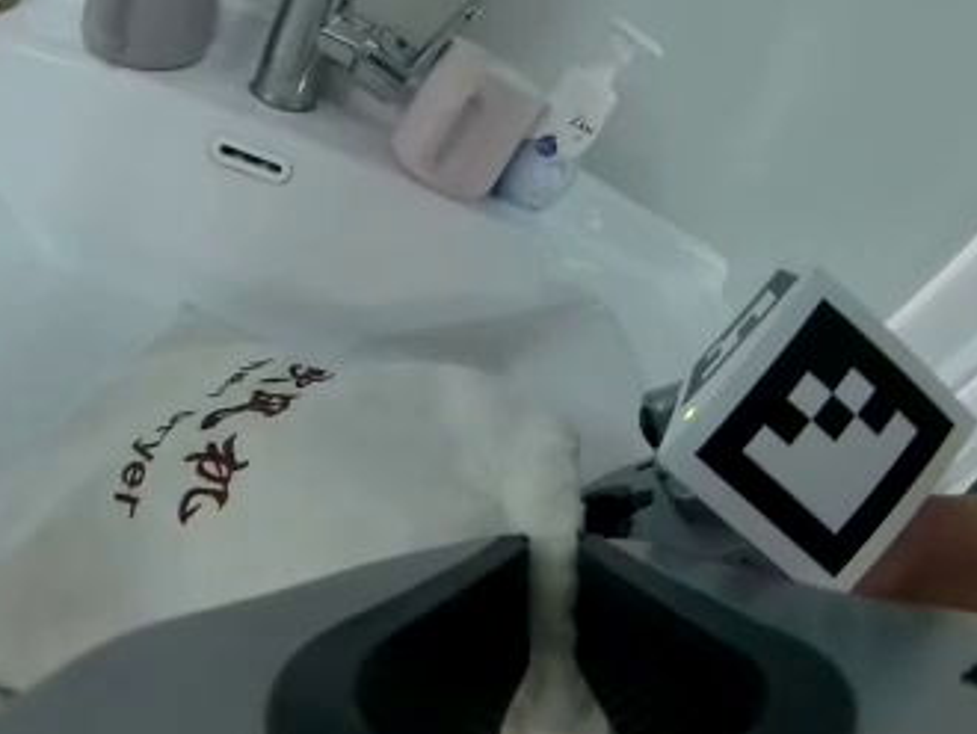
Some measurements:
Question: Hey, how wide's the pink cup? Write numbers in words.
Answer: Eight centimetres

Question: What is the distance between the camera and the pink cup? Write numbers in words.
Answer: Twenty-seven centimetres

